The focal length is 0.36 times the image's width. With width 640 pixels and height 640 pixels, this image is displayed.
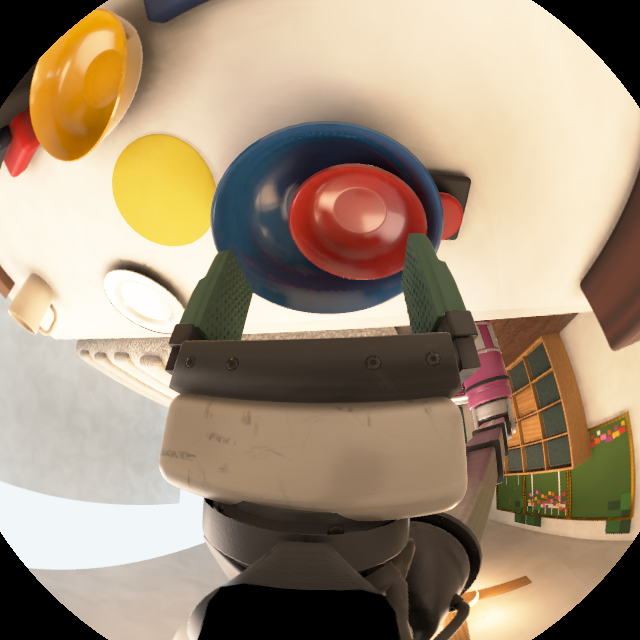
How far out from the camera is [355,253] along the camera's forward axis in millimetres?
182

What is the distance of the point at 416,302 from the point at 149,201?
0.759ft

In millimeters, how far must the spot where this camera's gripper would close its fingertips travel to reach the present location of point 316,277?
80

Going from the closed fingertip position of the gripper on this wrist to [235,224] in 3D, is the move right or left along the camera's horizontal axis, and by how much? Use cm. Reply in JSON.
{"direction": "left", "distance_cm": 6.1}

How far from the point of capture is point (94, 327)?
0.353 meters

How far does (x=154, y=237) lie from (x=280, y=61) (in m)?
0.199

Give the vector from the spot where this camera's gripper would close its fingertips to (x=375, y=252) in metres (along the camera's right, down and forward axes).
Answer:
(0.044, -0.023, 0.049)

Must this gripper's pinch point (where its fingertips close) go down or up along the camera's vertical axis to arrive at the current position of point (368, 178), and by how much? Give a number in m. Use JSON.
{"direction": "up", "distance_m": 0.062}

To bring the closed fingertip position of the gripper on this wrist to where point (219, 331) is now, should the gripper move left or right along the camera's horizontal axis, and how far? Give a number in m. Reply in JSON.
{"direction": "left", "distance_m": 0.050}

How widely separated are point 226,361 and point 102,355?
1.227 meters

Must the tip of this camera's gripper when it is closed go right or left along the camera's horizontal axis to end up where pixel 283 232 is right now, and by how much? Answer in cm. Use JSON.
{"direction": "left", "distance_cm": 3.1}

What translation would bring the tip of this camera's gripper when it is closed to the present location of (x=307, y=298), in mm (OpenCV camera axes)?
(-11, 13, 73)

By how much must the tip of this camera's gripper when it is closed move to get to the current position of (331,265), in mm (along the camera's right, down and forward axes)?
(9, -11, 50)

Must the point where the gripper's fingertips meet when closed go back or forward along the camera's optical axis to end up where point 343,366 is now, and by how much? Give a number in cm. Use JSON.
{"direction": "back", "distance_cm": 6.4}

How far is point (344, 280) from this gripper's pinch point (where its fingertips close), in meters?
0.080

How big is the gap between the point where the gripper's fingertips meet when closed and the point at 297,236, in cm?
4.4

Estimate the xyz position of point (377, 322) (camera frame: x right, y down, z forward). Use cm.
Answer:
(7.8, 0.3, 30.8)

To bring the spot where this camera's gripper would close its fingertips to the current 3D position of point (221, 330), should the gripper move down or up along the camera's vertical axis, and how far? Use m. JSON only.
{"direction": "down", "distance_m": 0.037}

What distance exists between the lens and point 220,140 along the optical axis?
0.121m

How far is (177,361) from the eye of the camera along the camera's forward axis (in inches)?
2.85
